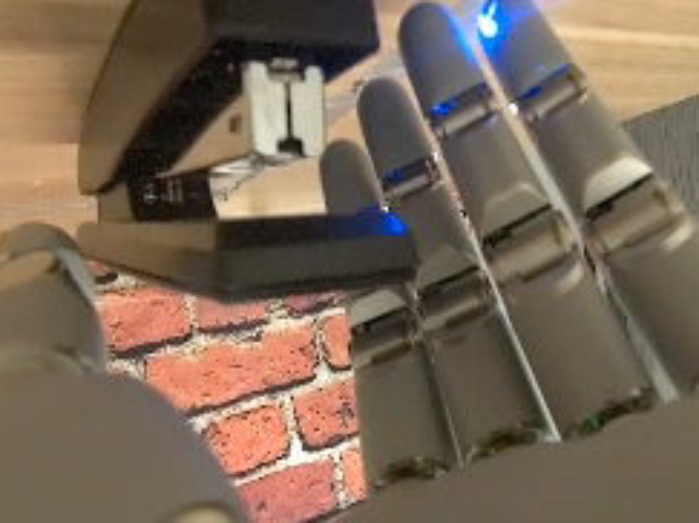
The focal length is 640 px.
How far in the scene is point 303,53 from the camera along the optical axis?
0.11 m

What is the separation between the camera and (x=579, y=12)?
0.619ft

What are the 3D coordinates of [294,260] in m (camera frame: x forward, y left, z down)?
(0.098, 0.008, 0.000)

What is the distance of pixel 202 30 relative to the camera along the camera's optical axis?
0.10 m

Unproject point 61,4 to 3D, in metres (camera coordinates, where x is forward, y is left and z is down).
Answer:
(0.138, 0.058, -0.048)

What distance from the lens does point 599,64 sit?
249mm

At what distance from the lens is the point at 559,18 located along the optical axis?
19.1cm

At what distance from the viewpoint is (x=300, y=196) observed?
1.528 feet

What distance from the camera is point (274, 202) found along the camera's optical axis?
0.47 m

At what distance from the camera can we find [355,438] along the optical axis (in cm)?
71.5

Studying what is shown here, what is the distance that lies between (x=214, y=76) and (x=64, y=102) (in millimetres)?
96

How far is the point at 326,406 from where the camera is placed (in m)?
0.70

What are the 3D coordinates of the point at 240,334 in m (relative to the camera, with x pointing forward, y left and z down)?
(0.673, 0.112, 0.072)
